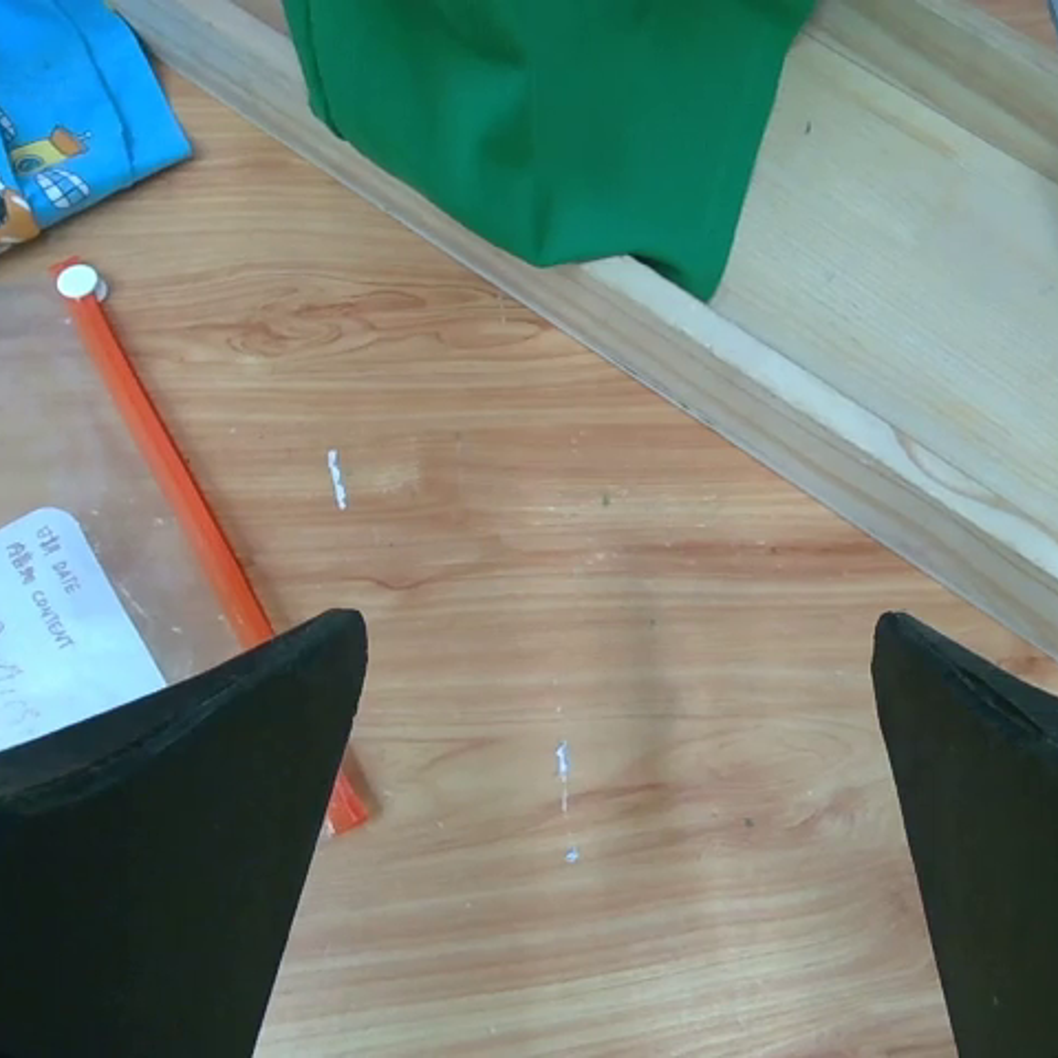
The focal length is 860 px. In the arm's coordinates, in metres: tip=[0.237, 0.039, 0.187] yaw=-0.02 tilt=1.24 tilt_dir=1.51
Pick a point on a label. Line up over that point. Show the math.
Label: at (49, 651)
Going straight down, the gripper lands at: (582, 754)
Offset right in the image: about -0.181 m
Offset up in the image: about 0.027 m
Image right, in the arm's axes = (cos(yaw), sin(yaw)) = (cos(-0.02), sin(-0.02)) = (1.000, -0.020)
Image up, in the arm's axes = (-sin(yaw), cos(yaw)) = (0.020, 1.000)
Move = offset right * image right + offset up * image up = -0.181 * (1.000, -0.020) + 0.027 * (0.020, 1.000) = (-0.180, 0.031) m
New position = tip + move = (0.237, 0.039) + (-0.180, 0.031) = (0.057, 0.070) m
Length of the move = sqrt((-0.180)^2 + 0.031^2) = 0.183 m
Lined up before moving (within 0.02 m)? 0.183 >= 0.02, so no
